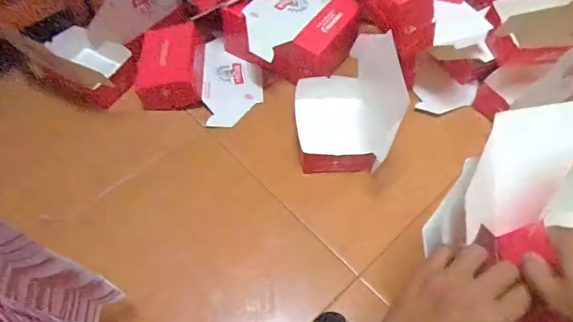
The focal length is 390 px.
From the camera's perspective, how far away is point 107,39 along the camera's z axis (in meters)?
0.77

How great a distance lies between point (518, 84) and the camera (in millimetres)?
704

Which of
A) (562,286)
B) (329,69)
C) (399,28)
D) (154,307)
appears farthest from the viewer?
(329,69)

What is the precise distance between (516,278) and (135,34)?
784 mm

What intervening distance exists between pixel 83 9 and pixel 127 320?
0.67m

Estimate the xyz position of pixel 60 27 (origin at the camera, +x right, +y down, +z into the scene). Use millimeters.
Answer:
(-459, -270, 790)

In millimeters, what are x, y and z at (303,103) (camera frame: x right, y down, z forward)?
(32, -105, 719)

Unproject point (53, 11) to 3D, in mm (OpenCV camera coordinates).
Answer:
(-466, -299, 781)

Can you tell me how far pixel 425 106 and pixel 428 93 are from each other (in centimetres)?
4.3

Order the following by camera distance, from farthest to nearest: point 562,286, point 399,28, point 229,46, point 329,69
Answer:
point 229,46 → point 329,69 → point 399,28 → point 562,286

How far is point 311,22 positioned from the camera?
74.6 cm

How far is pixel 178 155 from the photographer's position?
69.8 centimetres

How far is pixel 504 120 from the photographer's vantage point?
1.200 feet

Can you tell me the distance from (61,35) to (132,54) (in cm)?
15.3

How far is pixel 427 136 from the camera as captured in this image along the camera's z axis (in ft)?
2.36

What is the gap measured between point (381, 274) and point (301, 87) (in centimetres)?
36.4

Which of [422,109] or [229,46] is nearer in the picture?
[422,109]

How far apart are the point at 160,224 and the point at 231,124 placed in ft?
0.82

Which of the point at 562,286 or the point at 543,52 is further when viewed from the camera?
the point at 543,52

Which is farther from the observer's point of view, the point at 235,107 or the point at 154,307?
the point at 235,107

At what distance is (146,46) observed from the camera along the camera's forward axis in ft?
2.63

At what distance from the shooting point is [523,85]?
0.70 meters

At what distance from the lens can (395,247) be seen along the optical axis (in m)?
0.62
